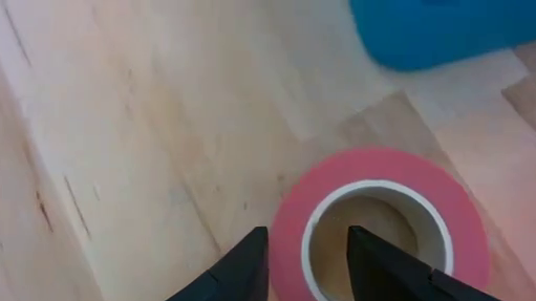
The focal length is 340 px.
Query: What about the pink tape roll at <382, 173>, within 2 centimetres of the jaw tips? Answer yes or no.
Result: No.
